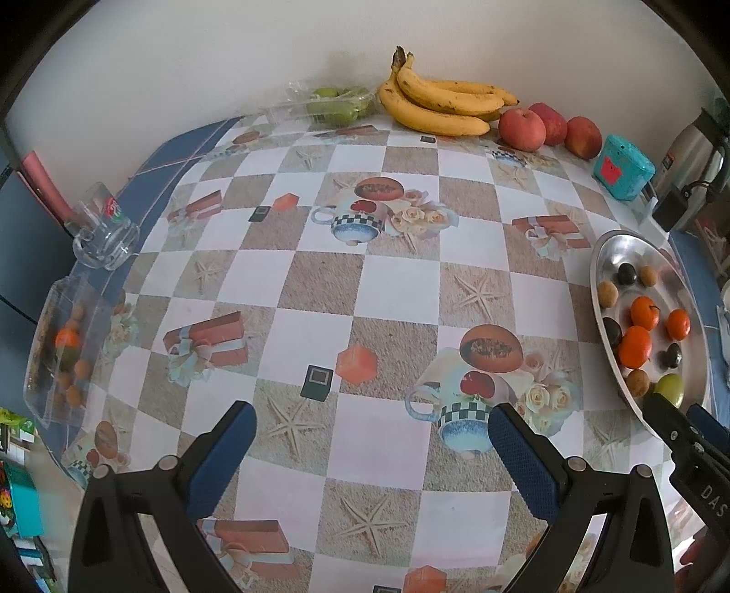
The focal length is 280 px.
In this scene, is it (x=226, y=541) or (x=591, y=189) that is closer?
(x=226, y=541)

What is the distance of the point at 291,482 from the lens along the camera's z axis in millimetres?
171

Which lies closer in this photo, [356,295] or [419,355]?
[419,355]

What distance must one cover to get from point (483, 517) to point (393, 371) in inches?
5.13

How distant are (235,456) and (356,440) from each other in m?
0.110

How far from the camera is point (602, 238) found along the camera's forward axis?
206 mm

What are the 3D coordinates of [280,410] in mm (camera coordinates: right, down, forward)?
(-66, 67, 194)

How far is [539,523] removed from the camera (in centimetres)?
14.1

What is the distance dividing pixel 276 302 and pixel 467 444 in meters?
0.190

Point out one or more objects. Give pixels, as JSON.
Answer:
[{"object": "glass mug", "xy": [105, 228]}]

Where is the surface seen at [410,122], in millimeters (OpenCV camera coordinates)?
(59, -284, 326)

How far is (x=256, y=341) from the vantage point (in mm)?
218

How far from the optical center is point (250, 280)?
245 millimetres

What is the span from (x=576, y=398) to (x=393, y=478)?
0.529 ft

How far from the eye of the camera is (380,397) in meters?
0.193

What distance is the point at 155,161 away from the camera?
16.22 inches

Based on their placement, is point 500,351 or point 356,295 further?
point 356,295

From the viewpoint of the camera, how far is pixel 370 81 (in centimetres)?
36.6
